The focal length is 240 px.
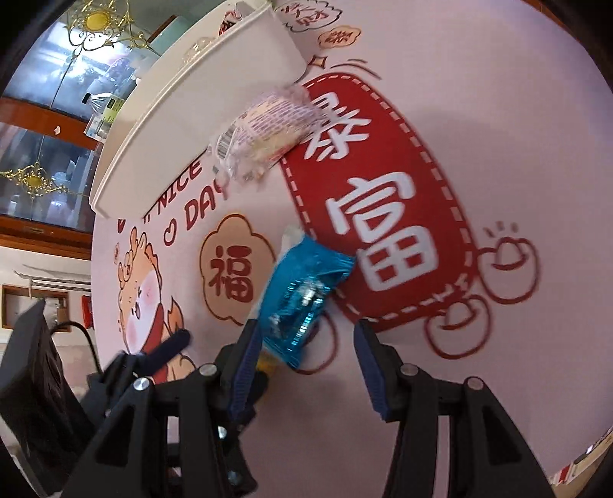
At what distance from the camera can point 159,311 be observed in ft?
0.737

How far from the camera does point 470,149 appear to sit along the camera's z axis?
0.107m

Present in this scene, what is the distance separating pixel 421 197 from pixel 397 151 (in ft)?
0.116

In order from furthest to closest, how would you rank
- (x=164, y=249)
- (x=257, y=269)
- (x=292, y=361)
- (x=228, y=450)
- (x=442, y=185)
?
(x=164, y=249), (x=257, y=269), (x=292, y=361), (x=442, y=185), (x=228, y=450)

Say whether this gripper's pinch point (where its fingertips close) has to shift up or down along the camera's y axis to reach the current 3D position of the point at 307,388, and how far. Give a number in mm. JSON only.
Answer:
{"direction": "down", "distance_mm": 46}

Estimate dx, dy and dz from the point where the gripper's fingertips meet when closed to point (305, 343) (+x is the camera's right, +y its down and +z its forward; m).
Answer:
(-0.003, 0.014, 0.014)

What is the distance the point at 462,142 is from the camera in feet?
0.359

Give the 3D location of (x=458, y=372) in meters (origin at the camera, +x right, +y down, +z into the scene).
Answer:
(0.084, 0.061, 0.100)

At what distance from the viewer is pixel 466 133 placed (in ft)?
0.355

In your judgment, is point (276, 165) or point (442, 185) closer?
point (442, 185)

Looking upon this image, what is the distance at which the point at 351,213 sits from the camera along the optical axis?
0.455ft

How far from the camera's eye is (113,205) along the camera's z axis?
0.688 feet

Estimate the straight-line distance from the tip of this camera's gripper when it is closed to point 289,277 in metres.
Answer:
0.031

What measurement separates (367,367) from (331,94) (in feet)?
0.637

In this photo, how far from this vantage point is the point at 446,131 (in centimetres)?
11.4

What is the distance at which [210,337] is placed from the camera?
0.182 meters

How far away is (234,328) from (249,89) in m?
0.206

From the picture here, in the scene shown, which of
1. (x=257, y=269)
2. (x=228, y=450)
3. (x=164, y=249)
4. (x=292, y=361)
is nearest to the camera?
(x=228, y=450)

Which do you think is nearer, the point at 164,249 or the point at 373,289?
the point at 373,289

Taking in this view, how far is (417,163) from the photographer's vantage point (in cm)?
12.3

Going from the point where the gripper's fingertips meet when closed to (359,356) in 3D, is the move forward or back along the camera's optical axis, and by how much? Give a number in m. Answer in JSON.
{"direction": "back", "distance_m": 0.026}

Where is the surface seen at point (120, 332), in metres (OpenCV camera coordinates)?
(-0.318, 0.117, 0.291)

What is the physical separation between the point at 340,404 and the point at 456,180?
0.505 feet

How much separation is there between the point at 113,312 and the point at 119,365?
0.283 metres

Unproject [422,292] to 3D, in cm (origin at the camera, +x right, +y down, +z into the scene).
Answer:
(6.2, 1.6, 11.6)

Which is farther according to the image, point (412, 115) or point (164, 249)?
point (164, 249)

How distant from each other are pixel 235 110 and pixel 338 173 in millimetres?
128
